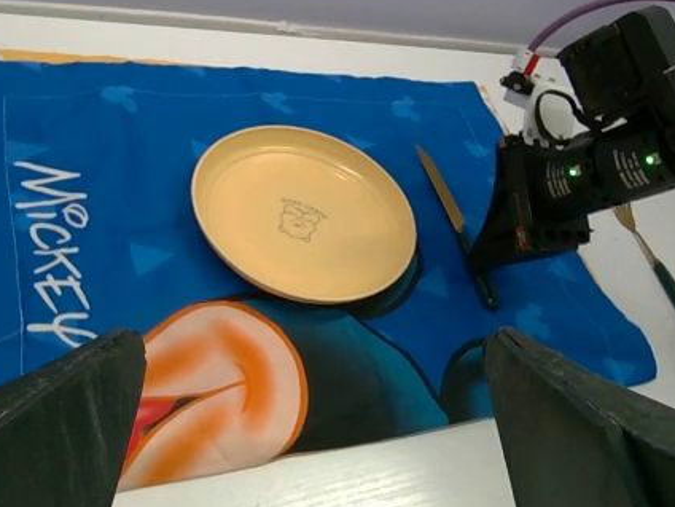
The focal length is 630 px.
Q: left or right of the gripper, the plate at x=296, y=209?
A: left
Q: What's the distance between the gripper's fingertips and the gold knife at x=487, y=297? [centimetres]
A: 43.5
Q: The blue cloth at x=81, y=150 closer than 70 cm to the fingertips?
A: yes
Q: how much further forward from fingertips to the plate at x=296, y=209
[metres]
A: 0.311
